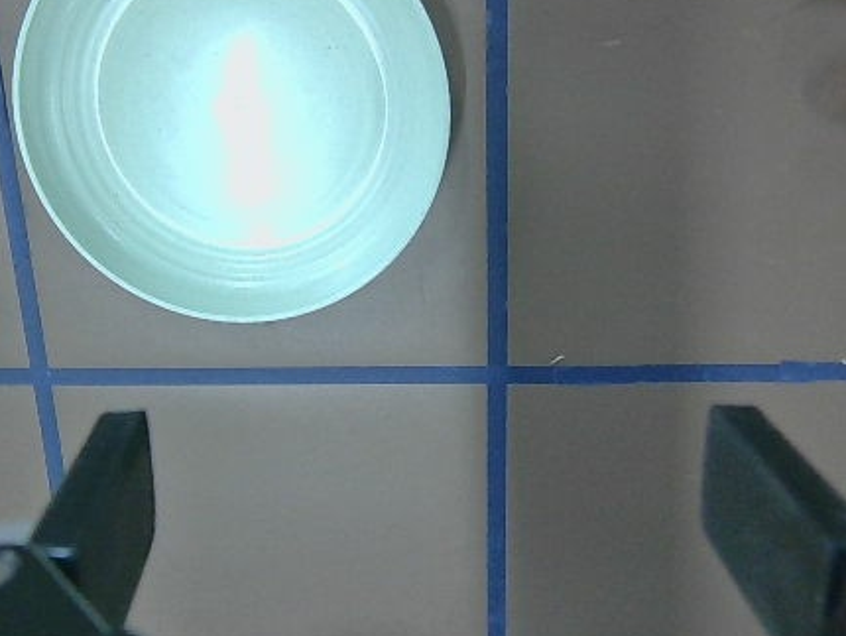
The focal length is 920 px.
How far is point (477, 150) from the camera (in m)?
0.429
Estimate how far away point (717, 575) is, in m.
0.484
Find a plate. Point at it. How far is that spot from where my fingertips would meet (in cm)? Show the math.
Where the fingertips would meet: at (426, 428), depth ≈ 15.9 cm
Plate: at (233, 87), depth ≈ 42.5 cm
Forward = object depth - fingertip depth = 42.5 - 15.9 = 26.6 cm
Right of the fingertips ≈ -7.0 cm
Down from the fingertips ≈ -9.3 cm
Distance = sqrt(forward^2 + right^2 + down^2) = sqrt(26.6^2 + (-7.0)^2 + (-9.3)^2) = 29.0 cm
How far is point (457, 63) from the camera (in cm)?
41.8
